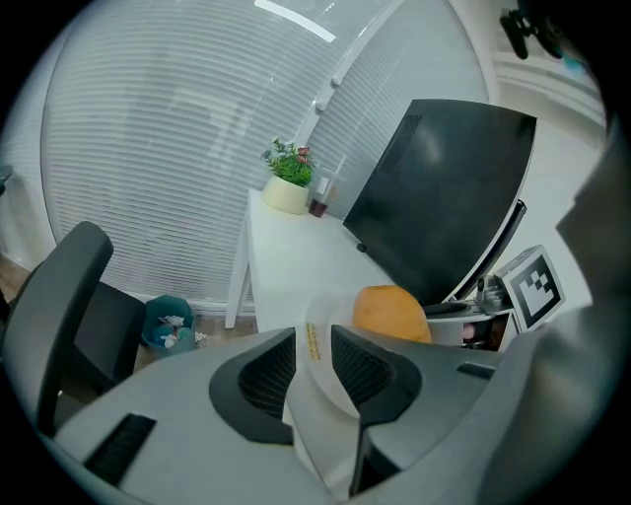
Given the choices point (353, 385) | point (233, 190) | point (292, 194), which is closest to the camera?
point (353, 385)

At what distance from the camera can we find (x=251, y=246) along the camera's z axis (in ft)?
0.68

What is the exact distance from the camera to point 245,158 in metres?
0.39

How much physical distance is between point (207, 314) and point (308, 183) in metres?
0.86

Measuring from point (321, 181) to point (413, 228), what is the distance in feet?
0.99

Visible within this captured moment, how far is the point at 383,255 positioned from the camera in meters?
0.33

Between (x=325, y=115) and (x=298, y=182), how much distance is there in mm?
276

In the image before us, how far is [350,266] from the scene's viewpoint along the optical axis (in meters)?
0.30

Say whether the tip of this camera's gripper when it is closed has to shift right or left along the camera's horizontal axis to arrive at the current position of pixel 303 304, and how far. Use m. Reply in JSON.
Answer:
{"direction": "left", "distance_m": 0.022}

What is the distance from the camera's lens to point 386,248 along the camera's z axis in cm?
32.7

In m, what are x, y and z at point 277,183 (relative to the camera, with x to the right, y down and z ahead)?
(-0.096, -0.173, 0.347)

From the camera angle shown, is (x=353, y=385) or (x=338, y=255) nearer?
(x=353, y=385)

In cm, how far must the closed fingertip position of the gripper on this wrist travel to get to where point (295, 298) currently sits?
5.9

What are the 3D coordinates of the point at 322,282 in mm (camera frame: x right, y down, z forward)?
(10, 43, 209)

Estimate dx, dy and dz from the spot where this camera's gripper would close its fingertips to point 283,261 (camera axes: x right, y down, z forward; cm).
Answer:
(-5.4, -4.0, 9.6)

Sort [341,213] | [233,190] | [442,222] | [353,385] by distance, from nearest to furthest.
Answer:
[353,385]
[442,222]
[233,190]
[341,213]

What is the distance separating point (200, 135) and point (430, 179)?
605 mm

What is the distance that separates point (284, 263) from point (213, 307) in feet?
2.54

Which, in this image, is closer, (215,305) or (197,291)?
(197,291)

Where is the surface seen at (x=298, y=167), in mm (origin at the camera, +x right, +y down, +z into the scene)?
(-45, -217, 345)

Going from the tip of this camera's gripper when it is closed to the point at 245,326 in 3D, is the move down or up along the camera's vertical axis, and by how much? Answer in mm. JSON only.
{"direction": "down", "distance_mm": 392}

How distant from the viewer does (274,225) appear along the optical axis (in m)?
0.29

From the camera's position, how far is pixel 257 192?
424 millimetres

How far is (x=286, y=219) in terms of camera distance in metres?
0.35

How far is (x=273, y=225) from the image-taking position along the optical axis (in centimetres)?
28.6

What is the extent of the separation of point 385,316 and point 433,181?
11.84 inches

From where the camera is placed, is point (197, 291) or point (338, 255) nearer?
point (338, 255)
